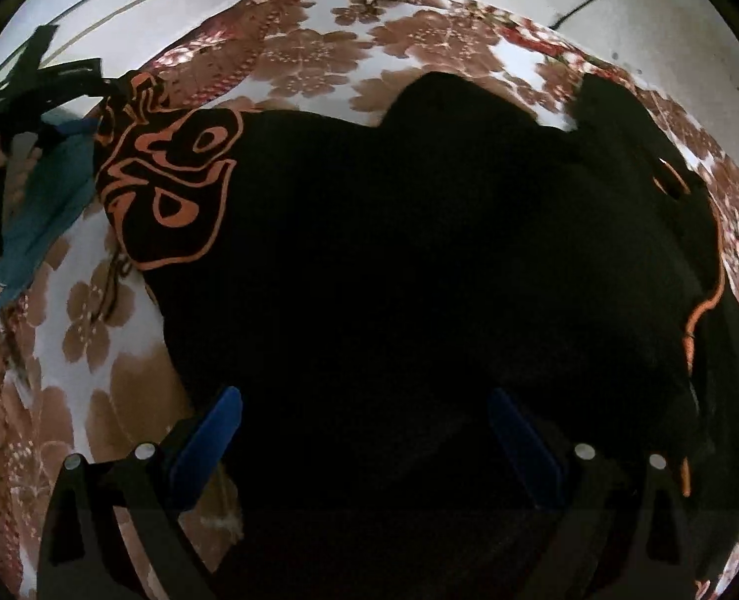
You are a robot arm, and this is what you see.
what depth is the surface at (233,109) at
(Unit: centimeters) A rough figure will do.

~23 cm

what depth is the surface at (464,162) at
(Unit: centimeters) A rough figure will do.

~15 cm

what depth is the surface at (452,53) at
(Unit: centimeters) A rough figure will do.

~32 cm

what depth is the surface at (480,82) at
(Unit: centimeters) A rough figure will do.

~29 cm

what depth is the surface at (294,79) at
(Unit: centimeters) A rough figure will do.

~28 cm

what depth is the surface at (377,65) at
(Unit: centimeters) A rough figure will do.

~30 cm

